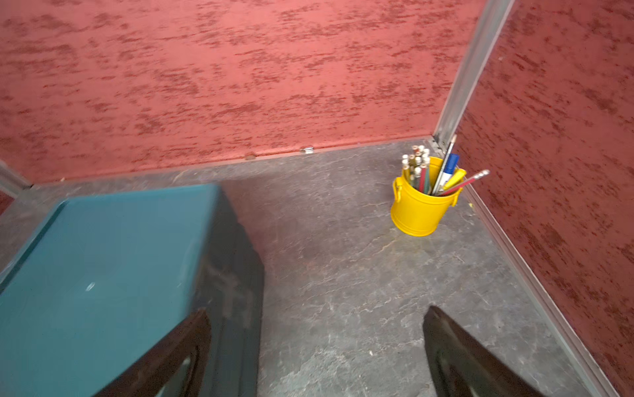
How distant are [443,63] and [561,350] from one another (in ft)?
1.737

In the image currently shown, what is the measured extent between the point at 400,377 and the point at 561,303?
12.76 inches

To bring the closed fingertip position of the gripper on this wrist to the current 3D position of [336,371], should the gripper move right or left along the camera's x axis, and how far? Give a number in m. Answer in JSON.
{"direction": "right", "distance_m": 0.033}

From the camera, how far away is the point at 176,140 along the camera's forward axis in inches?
22.99

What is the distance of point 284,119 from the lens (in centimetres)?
57.4

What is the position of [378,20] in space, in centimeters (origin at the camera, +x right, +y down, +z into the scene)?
(13.0, -32.1, 43.9)

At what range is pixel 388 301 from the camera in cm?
37.1

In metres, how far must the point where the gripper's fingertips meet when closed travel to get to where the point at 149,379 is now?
0.057

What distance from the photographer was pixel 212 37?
1.410ft

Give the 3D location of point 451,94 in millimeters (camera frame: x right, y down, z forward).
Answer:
(351, -234, 560)

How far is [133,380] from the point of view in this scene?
0.200 ft

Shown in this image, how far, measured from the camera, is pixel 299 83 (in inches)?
20.10

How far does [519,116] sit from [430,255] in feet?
0.984

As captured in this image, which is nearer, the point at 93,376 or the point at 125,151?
the point at 93,376

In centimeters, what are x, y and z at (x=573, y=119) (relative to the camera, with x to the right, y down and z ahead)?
(39.7, -10.5, 33.7)

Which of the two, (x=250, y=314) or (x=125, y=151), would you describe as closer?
(x=250, y=314)

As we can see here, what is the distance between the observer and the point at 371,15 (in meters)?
0.432

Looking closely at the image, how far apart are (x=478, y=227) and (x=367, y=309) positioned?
27.7 centimetres

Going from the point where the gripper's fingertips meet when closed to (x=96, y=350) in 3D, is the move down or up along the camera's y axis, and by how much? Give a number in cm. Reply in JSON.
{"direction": "down", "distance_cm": 5.4}

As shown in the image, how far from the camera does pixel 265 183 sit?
21.75 inches

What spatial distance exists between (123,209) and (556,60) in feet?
2.083

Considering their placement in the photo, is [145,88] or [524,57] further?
[145,88]

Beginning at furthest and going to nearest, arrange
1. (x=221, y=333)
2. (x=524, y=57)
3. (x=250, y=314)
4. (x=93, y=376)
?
(x=524, y=57), (x=250, y=314), (x=221, y=333), (x=93, y=376)

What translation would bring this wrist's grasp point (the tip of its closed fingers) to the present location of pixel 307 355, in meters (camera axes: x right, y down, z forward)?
(-0.009, 0.174, 0.238)

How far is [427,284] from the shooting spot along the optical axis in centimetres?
38.3

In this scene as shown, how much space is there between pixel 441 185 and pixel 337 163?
0.256 metres

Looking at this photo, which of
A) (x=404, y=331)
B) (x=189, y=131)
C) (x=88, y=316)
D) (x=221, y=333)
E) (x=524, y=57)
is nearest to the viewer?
(x=88, y=316)
